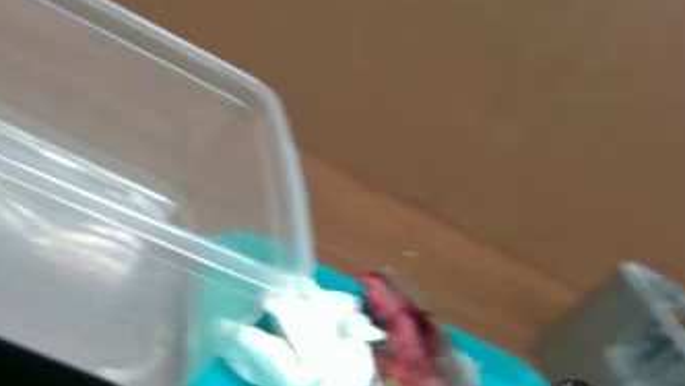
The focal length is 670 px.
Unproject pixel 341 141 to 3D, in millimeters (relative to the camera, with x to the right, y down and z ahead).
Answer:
(-3, -50, 660)

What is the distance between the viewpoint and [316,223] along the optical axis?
1.772ft

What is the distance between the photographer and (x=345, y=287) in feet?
1.51

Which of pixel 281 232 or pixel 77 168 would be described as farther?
pixel 77 168

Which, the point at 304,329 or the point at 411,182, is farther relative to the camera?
the point at 411,182

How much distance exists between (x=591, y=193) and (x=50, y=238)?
1.951 feet

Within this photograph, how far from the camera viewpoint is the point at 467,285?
62.7 centimetres

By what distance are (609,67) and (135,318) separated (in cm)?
53.2

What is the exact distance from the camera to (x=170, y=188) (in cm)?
42.1

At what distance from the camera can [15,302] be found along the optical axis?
255mm

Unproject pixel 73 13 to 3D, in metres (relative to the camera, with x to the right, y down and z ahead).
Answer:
(-0.149, -0.100, 0.350)

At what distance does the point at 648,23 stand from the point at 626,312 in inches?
10.20

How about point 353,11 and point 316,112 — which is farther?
point 316,112

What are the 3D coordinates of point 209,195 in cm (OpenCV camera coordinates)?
(-8.2, 0.1, 40.6)

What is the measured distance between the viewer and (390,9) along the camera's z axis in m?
0.59

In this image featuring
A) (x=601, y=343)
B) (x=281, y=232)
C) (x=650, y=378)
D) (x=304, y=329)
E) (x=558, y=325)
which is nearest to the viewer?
(x=281, y=232)

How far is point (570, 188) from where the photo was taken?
2.383ft

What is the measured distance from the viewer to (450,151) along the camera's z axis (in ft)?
2.24

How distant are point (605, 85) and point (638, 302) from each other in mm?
216

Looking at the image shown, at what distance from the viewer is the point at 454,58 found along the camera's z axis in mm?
630

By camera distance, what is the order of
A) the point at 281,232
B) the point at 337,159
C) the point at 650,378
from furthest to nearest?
1. the point at 337,159
2. the point at 650,378
3. the point at 281,232

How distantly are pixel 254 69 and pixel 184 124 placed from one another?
22.1cm
